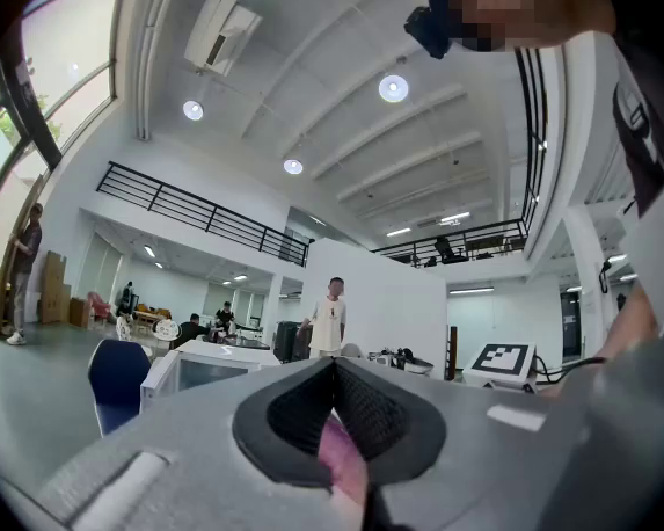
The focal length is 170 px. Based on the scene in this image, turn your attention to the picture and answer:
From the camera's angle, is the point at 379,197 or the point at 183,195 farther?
the point at 379,197

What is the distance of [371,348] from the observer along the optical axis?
284.2cm

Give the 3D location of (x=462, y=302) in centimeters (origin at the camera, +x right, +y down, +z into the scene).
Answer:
(379.2, 102.9, 427.3)

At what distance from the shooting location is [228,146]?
430.7cm

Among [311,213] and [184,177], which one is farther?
[311,213]

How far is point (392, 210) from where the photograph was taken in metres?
6.526

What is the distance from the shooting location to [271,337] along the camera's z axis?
4340 mm

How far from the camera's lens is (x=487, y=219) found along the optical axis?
18.200ft

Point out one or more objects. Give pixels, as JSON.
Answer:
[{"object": "pale pink eggplant", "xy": [341, 460]}]

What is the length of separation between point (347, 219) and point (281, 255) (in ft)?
10.128

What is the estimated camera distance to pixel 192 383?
0.527 m

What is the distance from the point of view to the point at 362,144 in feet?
14.138

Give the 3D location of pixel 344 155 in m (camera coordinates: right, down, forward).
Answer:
(0.356, -3.231, 4.701)

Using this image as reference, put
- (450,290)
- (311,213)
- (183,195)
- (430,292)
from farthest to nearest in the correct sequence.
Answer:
1. (311,213)
2. (450,290)
3. (183,195)
4. (430,292)

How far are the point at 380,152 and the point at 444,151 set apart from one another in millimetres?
1823

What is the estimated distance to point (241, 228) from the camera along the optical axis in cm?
439.4

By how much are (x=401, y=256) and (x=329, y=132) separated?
13.490 ft

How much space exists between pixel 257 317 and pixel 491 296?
7.910m
